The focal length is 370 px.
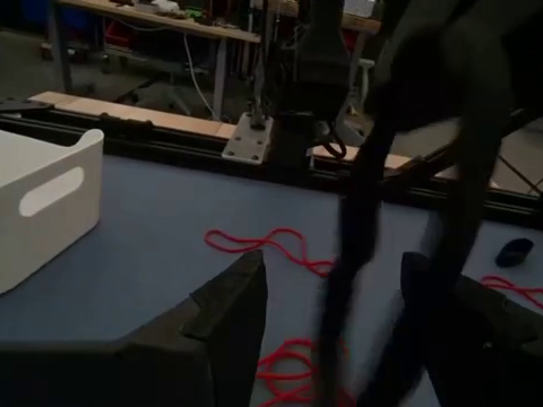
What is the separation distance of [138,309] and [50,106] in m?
0.37

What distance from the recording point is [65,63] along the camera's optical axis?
2.84 meters

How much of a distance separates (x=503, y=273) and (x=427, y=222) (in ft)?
0.33

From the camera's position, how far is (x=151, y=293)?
27.8 centimetres

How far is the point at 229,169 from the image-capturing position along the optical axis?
45.4cm

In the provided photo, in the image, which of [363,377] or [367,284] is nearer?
[363,377]

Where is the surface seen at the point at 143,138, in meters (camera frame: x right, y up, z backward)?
(-0.160, 0.081, -0.476)

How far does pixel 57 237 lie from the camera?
289mm

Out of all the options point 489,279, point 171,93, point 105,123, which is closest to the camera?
point 489,279

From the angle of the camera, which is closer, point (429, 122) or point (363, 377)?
point (429, 122)

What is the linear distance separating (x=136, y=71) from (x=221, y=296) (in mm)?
4171

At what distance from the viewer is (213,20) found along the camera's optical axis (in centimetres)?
238.1

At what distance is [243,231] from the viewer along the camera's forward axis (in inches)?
14.22

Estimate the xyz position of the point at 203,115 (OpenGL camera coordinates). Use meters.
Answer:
(-0.528, 0.685, -2.931)

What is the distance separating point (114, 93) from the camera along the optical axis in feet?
10.43

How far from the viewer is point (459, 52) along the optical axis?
7.7cm

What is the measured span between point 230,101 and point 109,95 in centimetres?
97.2

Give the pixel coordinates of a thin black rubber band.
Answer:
(350, 236)
